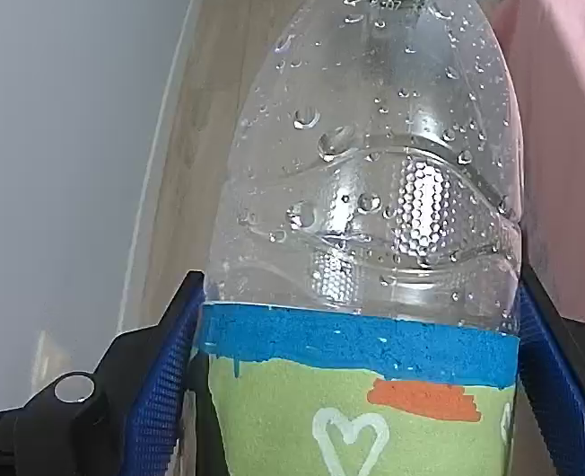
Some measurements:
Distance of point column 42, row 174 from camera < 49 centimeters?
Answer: no
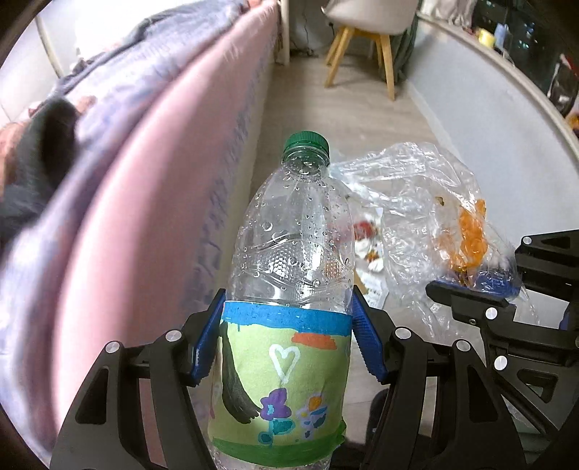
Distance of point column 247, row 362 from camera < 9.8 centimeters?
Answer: yes
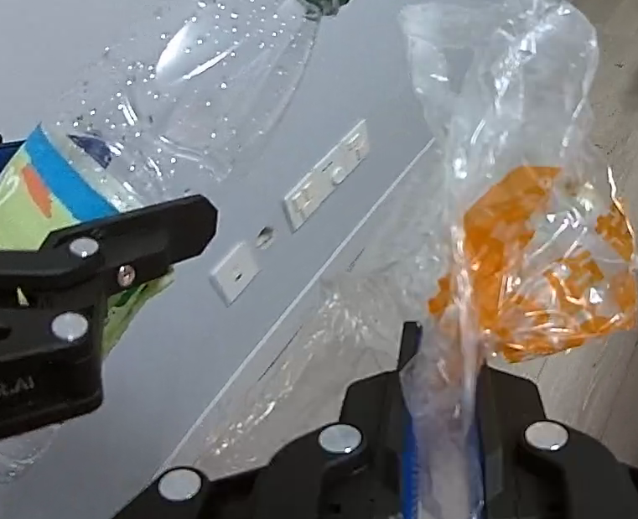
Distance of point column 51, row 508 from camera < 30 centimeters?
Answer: no
